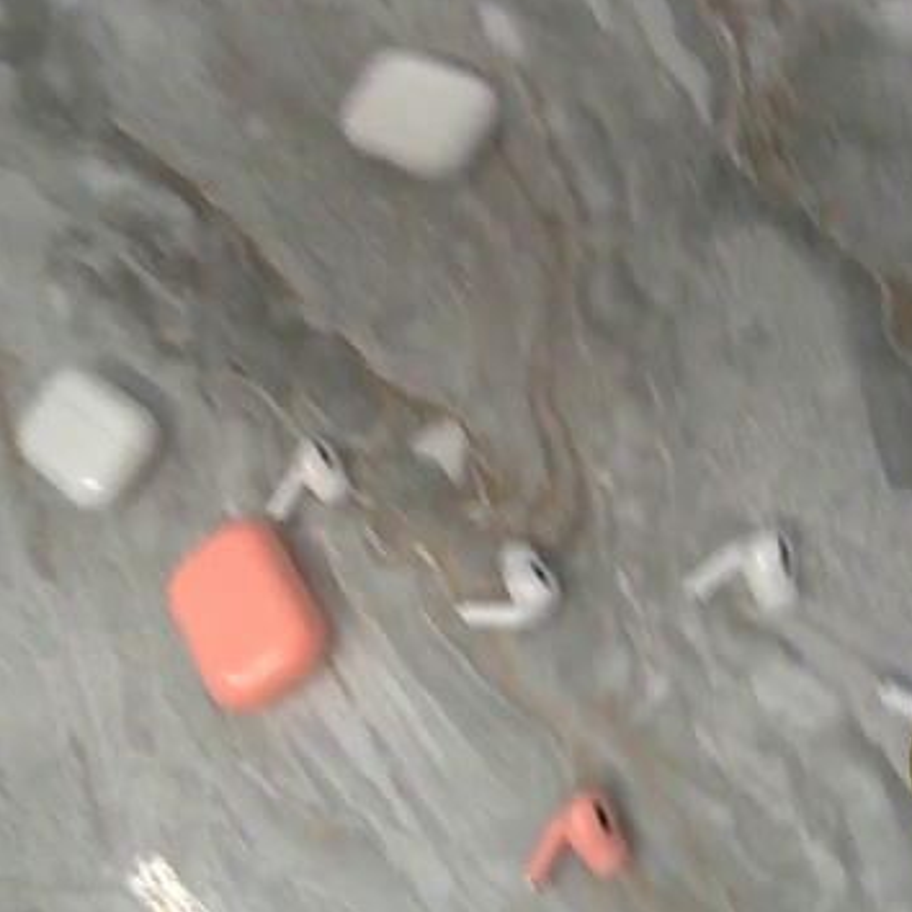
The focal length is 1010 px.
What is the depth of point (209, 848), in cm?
31.9
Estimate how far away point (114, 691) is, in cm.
35.5
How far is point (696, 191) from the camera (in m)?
0.349
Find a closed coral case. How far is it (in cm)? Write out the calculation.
Position in the image: (248, 611)
Edge pixels: (203, 541), (287, 689)
Size in pixels = √((287 - 203)² + (689 - 541)²) = 170 px
Physical size ≈ 5.7 cm
Distance from the camera = focal length · physical size / size in pixels = 1010 · 5.7 / 170 = 33.9 cm
